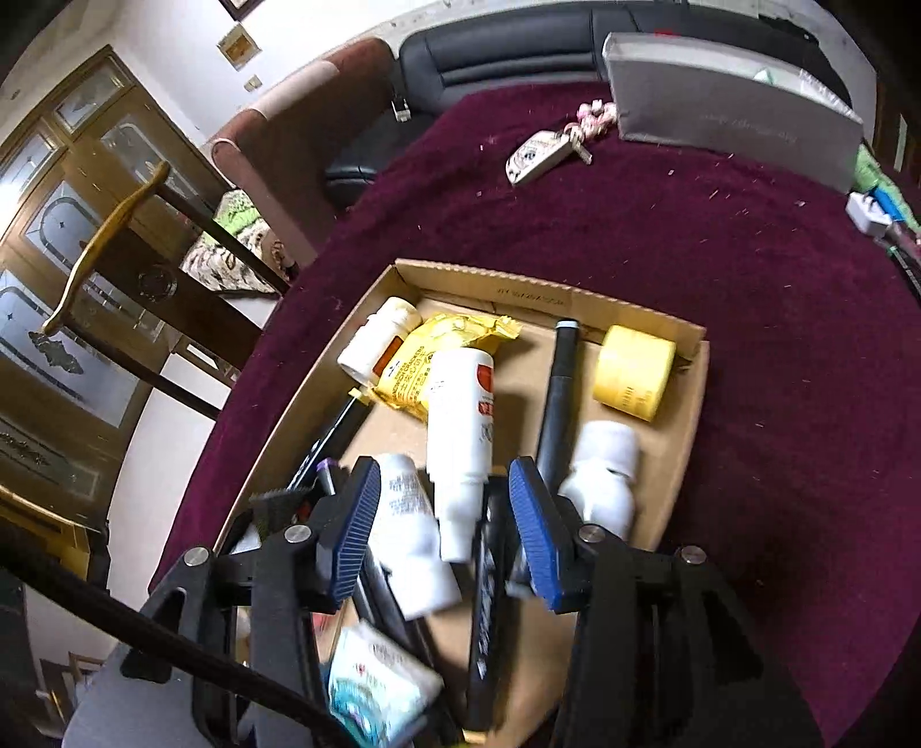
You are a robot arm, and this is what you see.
**Question:** Teleop here, how wide is the smooth white plastic bottle at column 459, row 463 so I can set the jaws?
**Answer:** ~0.030 m

**Question:** Which has the larger distance to the camera, the shallow cardboard box at column 539, row 653 or the yellow cracker packet?
**Answer:** The yellow cracker packet

**Question:** Tell me the distance between the yellow cracker packet at column 401, row 388 and the smooth white plastic bottle at column 459, row 463.
**Answer:** ~0.057 m

